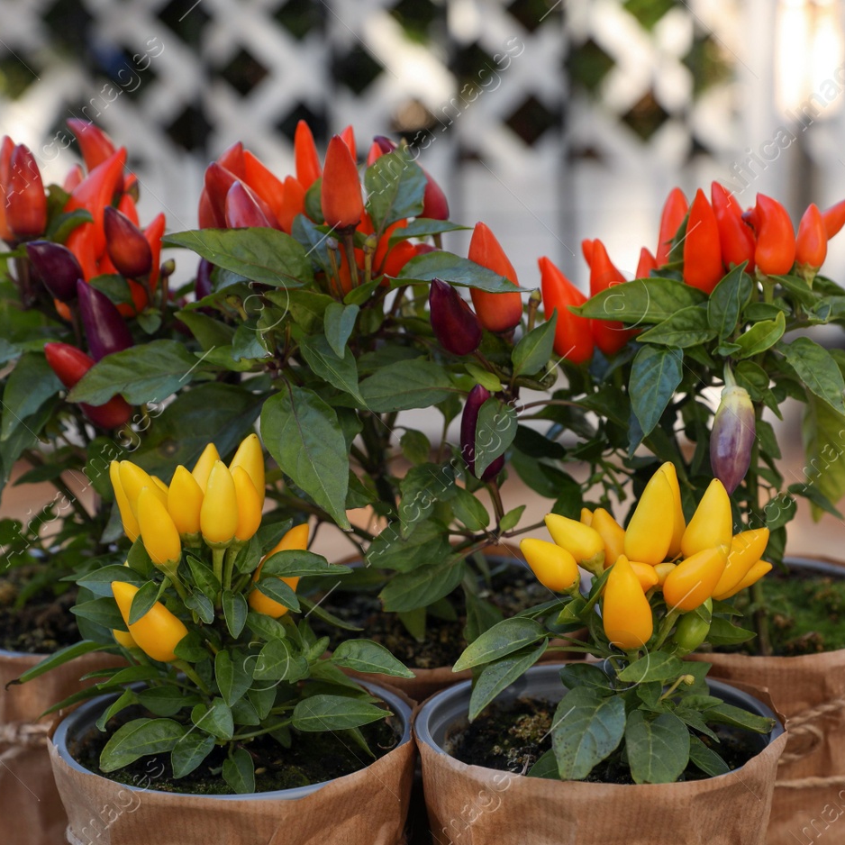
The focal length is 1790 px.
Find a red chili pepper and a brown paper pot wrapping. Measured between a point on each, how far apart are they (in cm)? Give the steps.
Red chili pepper: at (602, 283), depth ≈ 57.6 cm
Brown paper pot wrapping: at (832, 745), depth ≈ 61.5 cm
Difference across the image ≈ 17.6 cm
Depth difference = 61.5 - 57.6 = 3.9 cm
Straight-line distance = sqrt(difference across the image^2 + depth difference^2) = sqrt(17.6^2 + 3.9^2) = 18.0 cm
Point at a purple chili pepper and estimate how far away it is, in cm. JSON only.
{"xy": [731, 437], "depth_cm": 53.2}
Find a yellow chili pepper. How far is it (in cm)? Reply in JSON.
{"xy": [284, 543], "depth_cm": 54.6}
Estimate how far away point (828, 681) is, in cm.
60.1
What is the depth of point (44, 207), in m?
0.62
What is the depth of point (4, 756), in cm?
63.5
